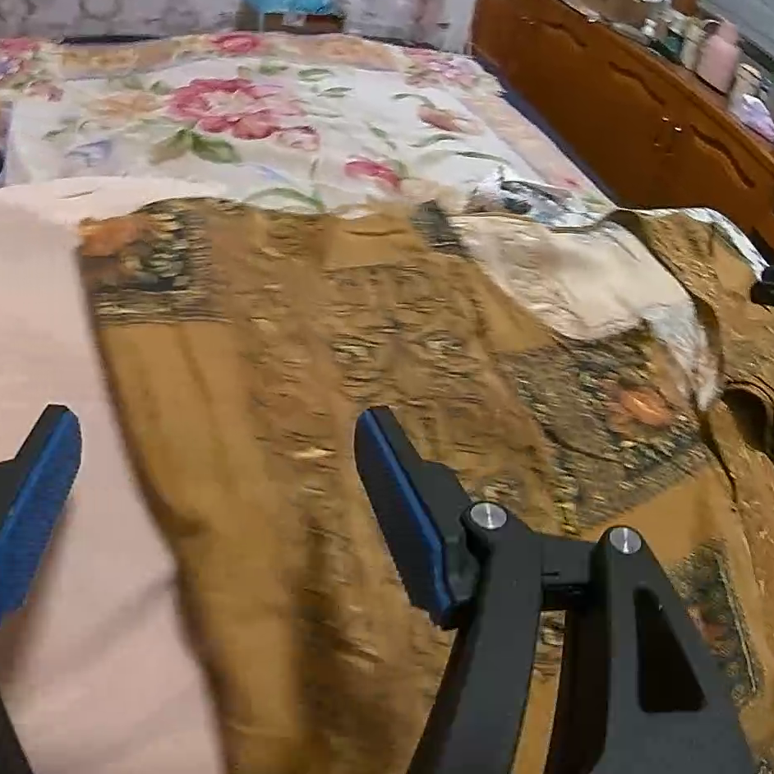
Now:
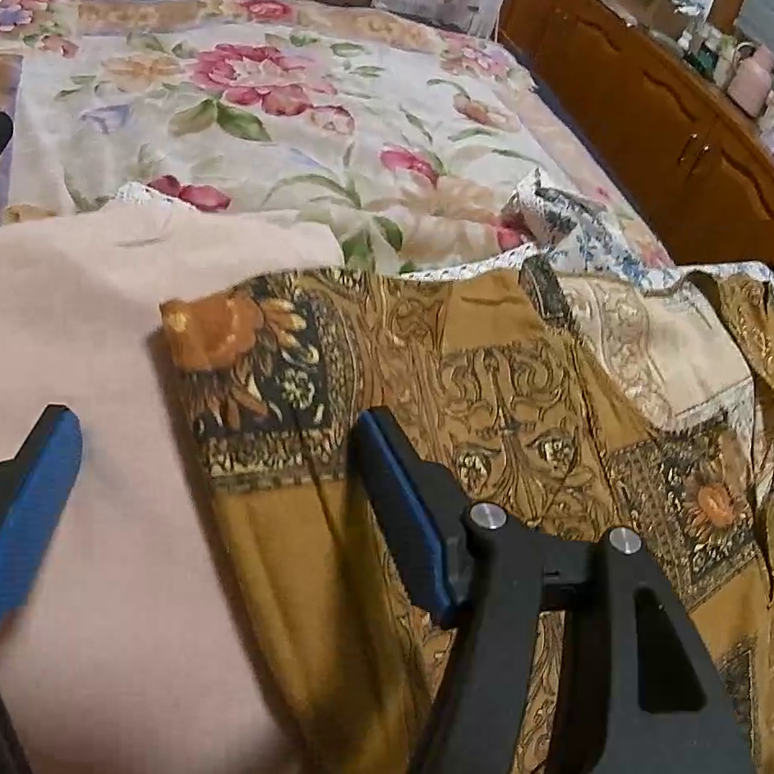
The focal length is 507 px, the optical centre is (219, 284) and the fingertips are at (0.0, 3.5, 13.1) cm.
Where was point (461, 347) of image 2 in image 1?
[344, 266]
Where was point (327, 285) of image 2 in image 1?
[205, 207]
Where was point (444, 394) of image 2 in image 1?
[324, 298]
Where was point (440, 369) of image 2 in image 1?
[322, 279]
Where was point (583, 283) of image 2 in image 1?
[478, 220]
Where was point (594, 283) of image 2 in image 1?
[490, 219]
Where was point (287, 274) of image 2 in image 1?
[172, 200]
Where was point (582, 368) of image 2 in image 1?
[471, 282]
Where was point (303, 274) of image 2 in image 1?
[186, 200]
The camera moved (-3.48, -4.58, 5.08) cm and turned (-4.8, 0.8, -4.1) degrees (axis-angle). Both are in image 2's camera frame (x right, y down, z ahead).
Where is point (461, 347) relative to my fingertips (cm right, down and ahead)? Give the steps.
Same point in image 1: (344, 266)
Lens distortion: too large to triangulate
Depth by eye: about 16.8 cm
Right of the camera: about 8.8 cm
Down from the camera: about 2.3 cm
From the fingertips = (right, down, depth) - fingertips = (8.8, 2.3, 16.8) - (0.0, 3.5, 13.1) = (8.8, -1.2, 3.7) cm
Between the fingers? no
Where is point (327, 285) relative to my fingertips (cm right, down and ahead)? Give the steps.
Same point in image 1: (205, 207)
Lens distortion: small
Without the rotation = (205, 207) rotated by (4.8, -0.8, 4.1) degrees = (205, 162)
Shift in y = 162 - 285 = -123 px
Pixels from centre = 162 - 284 = -122 px
Depth = (focal length * move down - pixels from centre * move ahead) / shift = (507 * (-4.58) - (-122) * 5.08) / (-123) = (-2322.06 - (-619.76)) / (-123) = -1702.3 / (-123) = 13.8 cm
Right of the camera = (x - centre x) * depth / focal length = (327 - 219) * 13.8 / 507 = 2.9 cm
Down from the camera = (y - centre y) * depth / focal length = (285 - 284) * 13.8 / 507 = 0.0 cm
From the fingertips = (right, down, depth) - fingertips = (2.9, 0.0, 13.8) - (0.0, 3.5, 13.1) = (2.9, -3.5, 0.7) cm
Between the fingers? no
